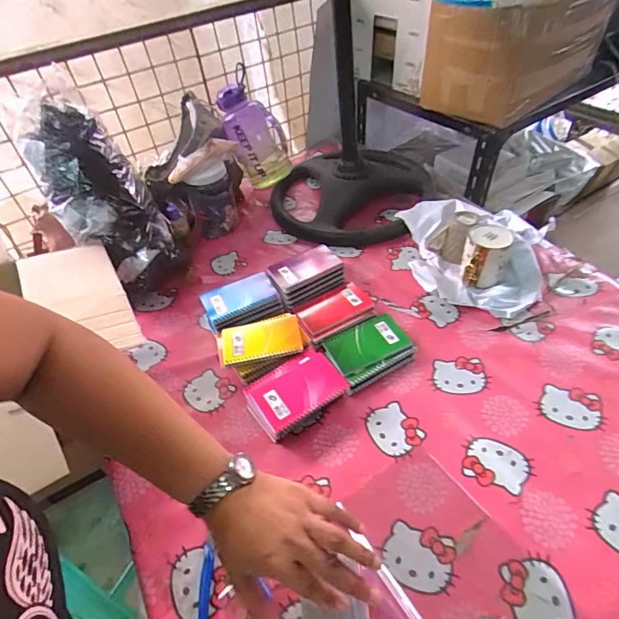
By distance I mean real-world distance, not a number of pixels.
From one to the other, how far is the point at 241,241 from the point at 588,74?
93.9 cm

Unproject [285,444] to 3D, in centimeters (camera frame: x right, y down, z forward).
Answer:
(-3.6, 19.9, 61.3)

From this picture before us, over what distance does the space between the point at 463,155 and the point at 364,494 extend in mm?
964

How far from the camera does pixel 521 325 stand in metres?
0.714

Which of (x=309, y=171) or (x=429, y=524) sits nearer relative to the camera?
(x=429, y=524)

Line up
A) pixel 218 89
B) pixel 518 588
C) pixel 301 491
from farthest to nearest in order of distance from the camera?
1. pixel 218 89
2. pixel 518 588
3. pixel 301 491

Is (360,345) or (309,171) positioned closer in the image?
(360,345)

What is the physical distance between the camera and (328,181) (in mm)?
1026

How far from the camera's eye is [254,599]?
1.125 ft

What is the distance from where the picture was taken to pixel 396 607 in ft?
1.495

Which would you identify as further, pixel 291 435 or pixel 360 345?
pixel 360 345

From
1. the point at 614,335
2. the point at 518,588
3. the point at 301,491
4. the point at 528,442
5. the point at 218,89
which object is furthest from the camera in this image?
the point at 218,89

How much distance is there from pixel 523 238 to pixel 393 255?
9.81 inches

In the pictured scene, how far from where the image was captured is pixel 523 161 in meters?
1.123

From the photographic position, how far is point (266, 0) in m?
0.963

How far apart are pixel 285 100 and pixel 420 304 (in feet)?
2.492

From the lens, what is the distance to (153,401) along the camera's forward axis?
15.10 inches

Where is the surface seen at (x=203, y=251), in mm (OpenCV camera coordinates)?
(-240, -131, 943)

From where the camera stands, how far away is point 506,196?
3.510ft

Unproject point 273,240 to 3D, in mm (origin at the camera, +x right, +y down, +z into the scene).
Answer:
(-84, -159, 956)

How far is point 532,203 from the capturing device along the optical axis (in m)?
1.085

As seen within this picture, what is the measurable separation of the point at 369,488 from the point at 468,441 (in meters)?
0.157

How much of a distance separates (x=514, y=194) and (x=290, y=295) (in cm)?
69.5
